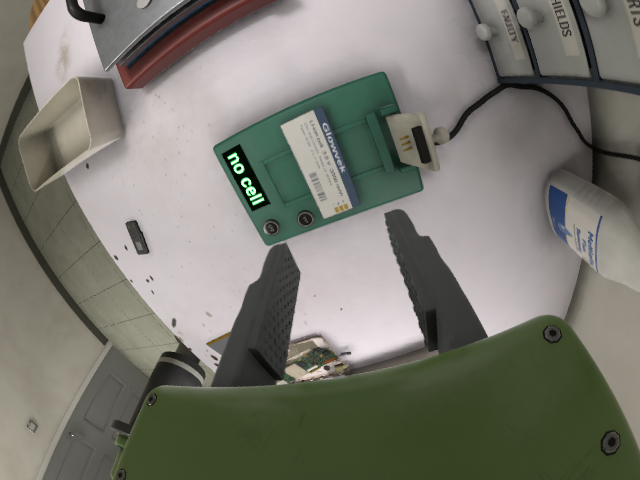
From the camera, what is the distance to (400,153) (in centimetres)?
18.7

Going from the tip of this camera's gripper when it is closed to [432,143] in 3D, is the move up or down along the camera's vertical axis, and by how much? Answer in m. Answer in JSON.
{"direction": "up", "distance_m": 0.058}

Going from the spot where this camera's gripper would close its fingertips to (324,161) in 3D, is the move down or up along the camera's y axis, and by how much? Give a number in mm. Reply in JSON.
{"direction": "up", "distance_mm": 61}

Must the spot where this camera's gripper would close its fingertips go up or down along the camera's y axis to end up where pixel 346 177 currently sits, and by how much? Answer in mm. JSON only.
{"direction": "up", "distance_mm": 49}

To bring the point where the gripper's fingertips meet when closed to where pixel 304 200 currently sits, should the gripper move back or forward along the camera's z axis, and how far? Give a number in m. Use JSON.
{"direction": "forward", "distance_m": 0.079}

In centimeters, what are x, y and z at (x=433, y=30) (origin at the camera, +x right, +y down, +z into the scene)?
(10.4, -19.1, 16.6)

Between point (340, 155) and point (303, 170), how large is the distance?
3.2 centimetres

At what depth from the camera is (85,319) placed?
160.4 cm

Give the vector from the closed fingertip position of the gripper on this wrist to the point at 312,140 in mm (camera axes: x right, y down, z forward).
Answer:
(-17, -76, 47)

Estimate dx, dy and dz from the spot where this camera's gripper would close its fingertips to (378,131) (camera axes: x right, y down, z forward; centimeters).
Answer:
(3.5, -8.3, 4.1)

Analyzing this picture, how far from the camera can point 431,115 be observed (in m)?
0.208

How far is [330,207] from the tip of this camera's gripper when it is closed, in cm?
7.9

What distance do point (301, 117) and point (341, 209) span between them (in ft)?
0.275

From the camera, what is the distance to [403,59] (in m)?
0.184

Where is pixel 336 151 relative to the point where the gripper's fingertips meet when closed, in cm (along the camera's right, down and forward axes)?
(0.2, -6.8, 5.0)

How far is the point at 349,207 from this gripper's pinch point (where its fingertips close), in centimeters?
7.9

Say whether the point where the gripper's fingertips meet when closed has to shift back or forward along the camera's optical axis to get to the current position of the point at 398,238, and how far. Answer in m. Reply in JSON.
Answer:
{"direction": "back", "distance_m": 0.043}

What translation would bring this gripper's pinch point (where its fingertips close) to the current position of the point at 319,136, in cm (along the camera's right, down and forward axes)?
(-1.1, -7.9, 4.5)

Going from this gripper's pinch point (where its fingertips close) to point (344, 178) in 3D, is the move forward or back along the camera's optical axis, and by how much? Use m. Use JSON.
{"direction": "forward", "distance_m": 0.061}

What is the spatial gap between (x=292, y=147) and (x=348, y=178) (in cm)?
5.2
